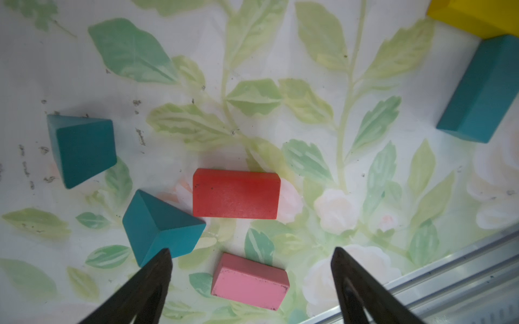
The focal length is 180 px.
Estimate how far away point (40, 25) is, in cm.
10.6
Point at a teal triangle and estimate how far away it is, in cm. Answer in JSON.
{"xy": [162, 227], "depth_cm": 11.9}
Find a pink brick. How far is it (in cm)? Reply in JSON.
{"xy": [249, 282], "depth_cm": 14.6}
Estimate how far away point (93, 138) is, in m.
0.109
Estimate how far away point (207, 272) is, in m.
0.158
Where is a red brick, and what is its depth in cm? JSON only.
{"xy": [235, 193], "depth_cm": 12.7}
